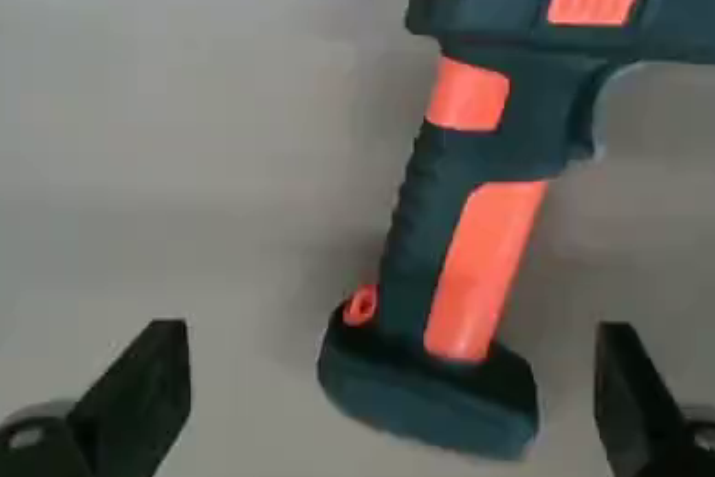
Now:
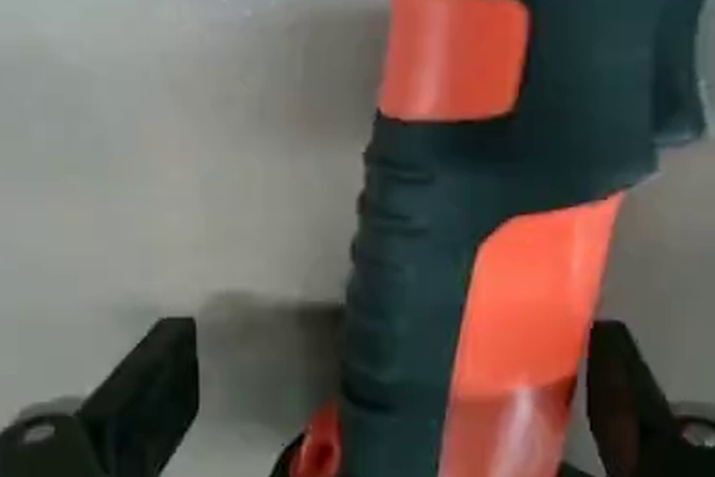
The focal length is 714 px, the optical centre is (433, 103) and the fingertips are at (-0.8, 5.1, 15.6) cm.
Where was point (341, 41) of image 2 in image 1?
[412, 77]
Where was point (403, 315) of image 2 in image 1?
[422, 228]
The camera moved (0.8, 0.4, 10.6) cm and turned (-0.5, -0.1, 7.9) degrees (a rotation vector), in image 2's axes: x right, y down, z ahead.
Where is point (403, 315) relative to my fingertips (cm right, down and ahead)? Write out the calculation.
Same point in image 1: (422, 228)
Lens distortion: small
Corrected for the turn = (422, 228) rotated by (0.5, 0.1, -7.9) degrees = (440, 222)
Disparity in y = 222 - 315 = -93 px
Pixels from centre = 222 - 103 = 119 px
Depth = (focal length * move down - pixels from centre * move ahead) / disparity = (714 * 0.4 - 119 * 10.6) / (-93) = (285.6 - 1261.4) / (-93) = -975.8 / (-93) = 10.5 cm
Right of the camera = (x - centre x) * depth / focal length = (403 - 433) * 10.5 / 714 = -0.4 cm
Down from the camera = (y - centre y) * depth / focal length = (315 - 103) * 10.5 / 714 = 3.1 cm
Offset = (right, down, depth) - fingertips = (-0.4, 3.1, 10.5) - (-0.8, 5.1, 15.6) = (0.4, -2.0, -5.1) cm
Would the fingertips close on that exact spot? no
